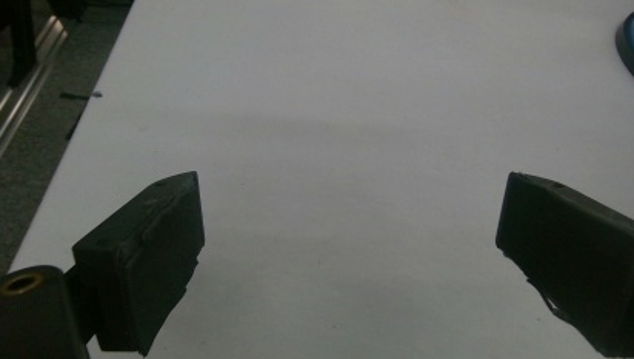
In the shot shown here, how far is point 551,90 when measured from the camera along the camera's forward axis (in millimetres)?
198

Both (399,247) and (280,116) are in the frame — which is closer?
(399,247)

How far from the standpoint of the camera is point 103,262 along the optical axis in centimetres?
5.8

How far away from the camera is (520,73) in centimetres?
20.3

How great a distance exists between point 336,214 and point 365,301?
36 millimetres

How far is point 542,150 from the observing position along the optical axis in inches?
6.73

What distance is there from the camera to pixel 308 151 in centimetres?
15.4

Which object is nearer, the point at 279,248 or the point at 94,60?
the point at 279,248

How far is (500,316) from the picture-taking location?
125mm

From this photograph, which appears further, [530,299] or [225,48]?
[225,48]

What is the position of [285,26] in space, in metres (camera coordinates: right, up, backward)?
(-0.019, 0.091, -0.200)

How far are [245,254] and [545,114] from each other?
0.582ft

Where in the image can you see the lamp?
(631, 43)

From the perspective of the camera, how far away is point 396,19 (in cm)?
21.7

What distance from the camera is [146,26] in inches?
7.34

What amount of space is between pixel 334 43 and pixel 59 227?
0.162 m

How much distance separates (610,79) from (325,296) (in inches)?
9.06

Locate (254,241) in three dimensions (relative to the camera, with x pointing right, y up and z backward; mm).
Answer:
(-24, -24, -129)
